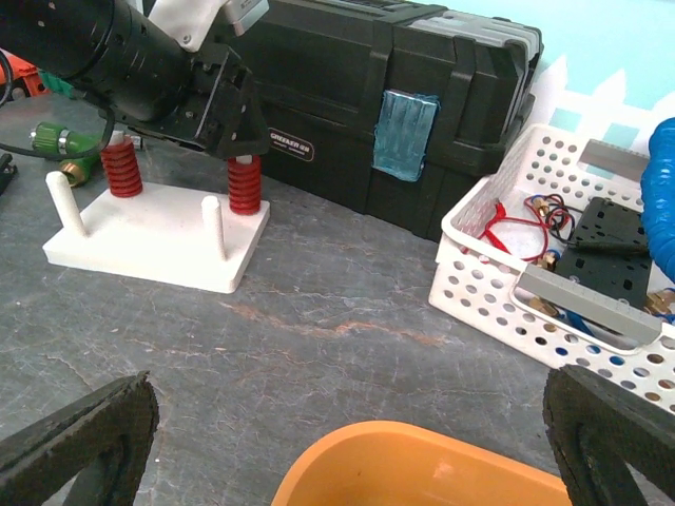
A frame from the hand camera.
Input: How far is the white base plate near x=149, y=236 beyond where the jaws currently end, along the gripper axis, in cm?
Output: 24.2 cm
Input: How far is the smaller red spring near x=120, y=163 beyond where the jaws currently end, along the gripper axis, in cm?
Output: 28.7 cm
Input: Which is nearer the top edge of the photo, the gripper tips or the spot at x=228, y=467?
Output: The gripper tips
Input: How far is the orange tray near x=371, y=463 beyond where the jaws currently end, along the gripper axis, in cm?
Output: 5.6 cm
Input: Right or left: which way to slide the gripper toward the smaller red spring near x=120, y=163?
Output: Left
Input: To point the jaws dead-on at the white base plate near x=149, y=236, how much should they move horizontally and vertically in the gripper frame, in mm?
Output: Left: 163 mm, then down: 73 mm
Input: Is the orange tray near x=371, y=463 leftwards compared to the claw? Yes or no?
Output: No
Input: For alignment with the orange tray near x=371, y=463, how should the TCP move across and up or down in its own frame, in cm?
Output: Right: 1.6 cm, then down: 10.4 cm
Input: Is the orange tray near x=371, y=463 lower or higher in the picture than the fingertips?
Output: Lower
